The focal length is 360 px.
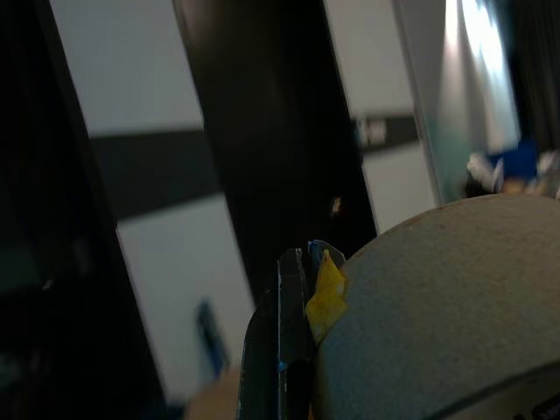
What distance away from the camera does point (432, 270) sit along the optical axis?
62 millimetres

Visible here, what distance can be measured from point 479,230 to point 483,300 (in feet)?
0.044

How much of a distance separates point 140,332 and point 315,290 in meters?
0.878

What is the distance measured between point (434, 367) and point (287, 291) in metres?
0.031

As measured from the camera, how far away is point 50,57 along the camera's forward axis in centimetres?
77.9

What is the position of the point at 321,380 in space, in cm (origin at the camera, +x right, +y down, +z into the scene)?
(0.8, 3.2, 6.5)

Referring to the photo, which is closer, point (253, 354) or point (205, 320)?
point (253, 354)

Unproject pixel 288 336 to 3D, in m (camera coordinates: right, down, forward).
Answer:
(0.002, 0.025, 0.067)

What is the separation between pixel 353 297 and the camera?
2.51 inches

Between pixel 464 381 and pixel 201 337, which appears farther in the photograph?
pixel 201 337

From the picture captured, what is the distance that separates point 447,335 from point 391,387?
1.2cm

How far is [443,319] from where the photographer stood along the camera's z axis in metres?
0.057

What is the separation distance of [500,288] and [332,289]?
1.08 inches

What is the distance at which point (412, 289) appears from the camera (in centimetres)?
6.1

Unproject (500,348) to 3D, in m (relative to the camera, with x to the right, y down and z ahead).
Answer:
(0.033, 0.022, 0.053)

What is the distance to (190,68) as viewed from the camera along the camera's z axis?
102.6 centimetres

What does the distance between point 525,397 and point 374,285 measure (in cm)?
3.2

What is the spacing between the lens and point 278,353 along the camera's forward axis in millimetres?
66

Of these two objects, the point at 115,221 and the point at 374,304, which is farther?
the point at 115,221

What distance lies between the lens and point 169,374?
86.1 centimetres

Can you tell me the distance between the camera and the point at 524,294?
54mm
